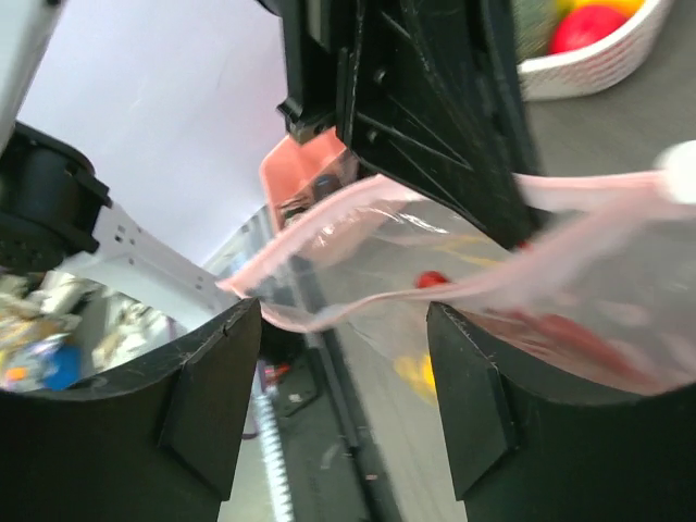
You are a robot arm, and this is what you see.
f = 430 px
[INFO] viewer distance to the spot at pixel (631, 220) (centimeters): 13
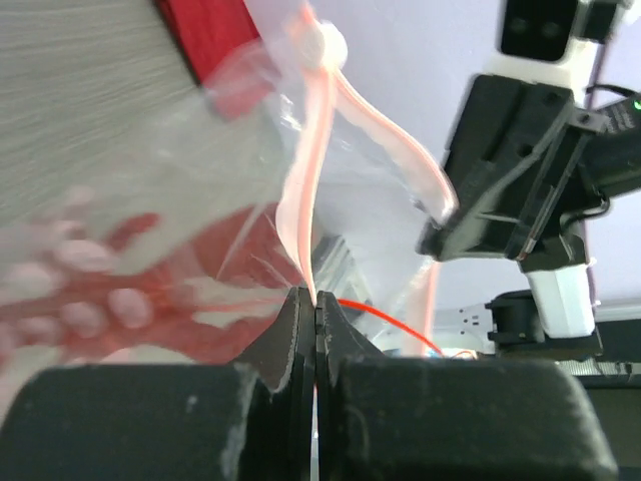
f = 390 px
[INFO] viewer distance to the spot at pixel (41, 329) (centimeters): 37
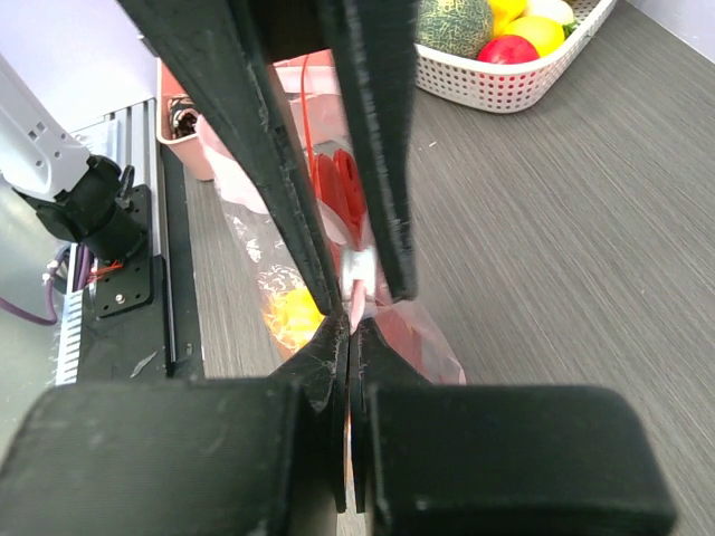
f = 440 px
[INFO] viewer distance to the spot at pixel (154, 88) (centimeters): 72
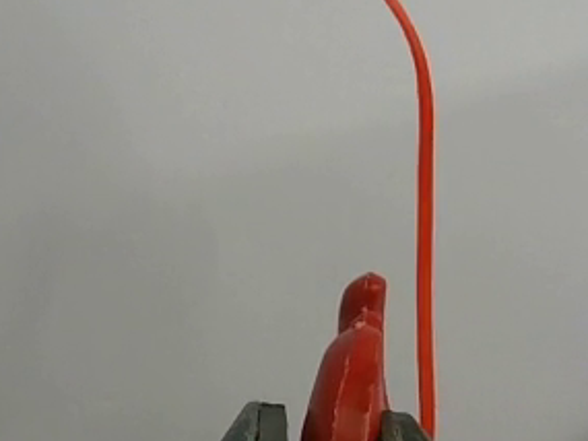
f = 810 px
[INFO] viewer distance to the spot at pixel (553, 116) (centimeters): 49
